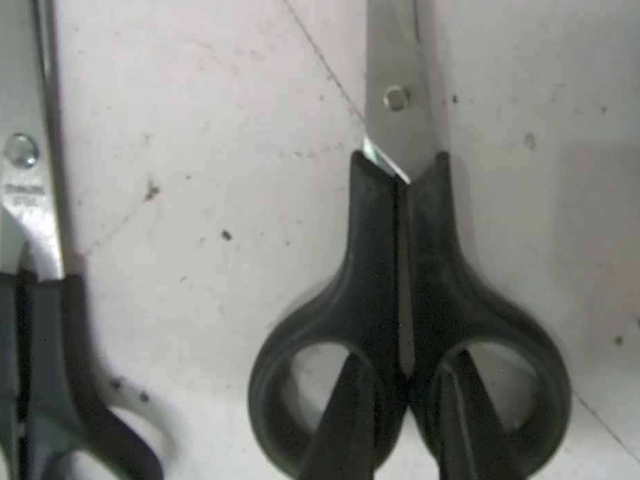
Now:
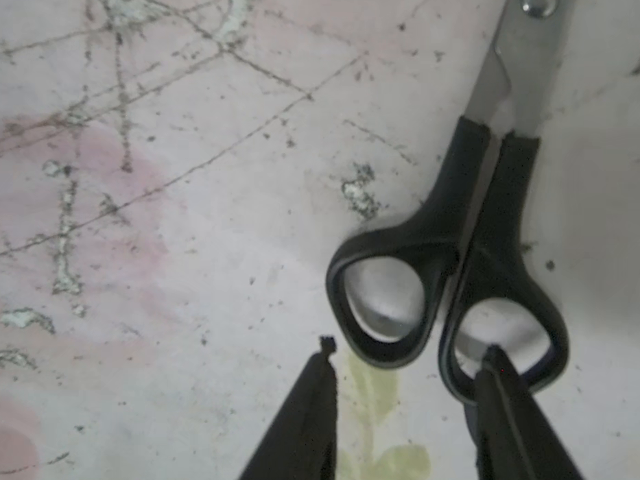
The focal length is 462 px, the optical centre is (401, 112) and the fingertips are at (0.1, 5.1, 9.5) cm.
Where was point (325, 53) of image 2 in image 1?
out of view
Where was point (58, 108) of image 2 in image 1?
out of view
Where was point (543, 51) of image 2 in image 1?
[42, 196]
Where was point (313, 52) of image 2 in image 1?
out of view
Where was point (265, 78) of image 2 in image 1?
out of view
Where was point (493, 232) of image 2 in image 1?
[49, 383]
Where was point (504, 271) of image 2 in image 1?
[76, 422]
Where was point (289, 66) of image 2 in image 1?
out of view
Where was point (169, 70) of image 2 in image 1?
out of view
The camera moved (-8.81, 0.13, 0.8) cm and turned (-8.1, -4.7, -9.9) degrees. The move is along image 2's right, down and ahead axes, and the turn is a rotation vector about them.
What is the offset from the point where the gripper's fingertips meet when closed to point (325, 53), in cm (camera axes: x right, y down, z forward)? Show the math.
Same point in image 1: out of view, so can't triangulate
Depth ~ 9.6 cm
Right of the camera = (x - centre x) * depth / focal length = (325 - 401) * 9.6 / 462 = -1.6 cm
Down from the camera = (y - centre y) * depth / focal length = (53 - 112) * 9.6 / 462 = -1.2 cm
Offset = (right, down, depth) - fingertips = (-1.6, -1.2, 9.6) - (0.1, 5.1, 9.5) = (-1.7, -6.3, 0.1) cm
Between the fingers? no
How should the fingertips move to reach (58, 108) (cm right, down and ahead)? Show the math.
Same point in image 1: out of view, so can't triangulate
Depth ~ 11.0 cm
Right of the camera = (x - centre x) * depth / focal length = (58 - 401) * 11.0 / 462 = -8.2 cm
Down from the camera = (y - centre y) * depth / focal length = (108 - 112) * 11.0 / 462 = -0.1 cm
Offset = (right, down, depth) - fingertips = (-8.2, -0.1, 11.0) - (0.1, 5.1, 9.5) = (-8.3, -5.2, 1.5) cm
Between the fingers? no
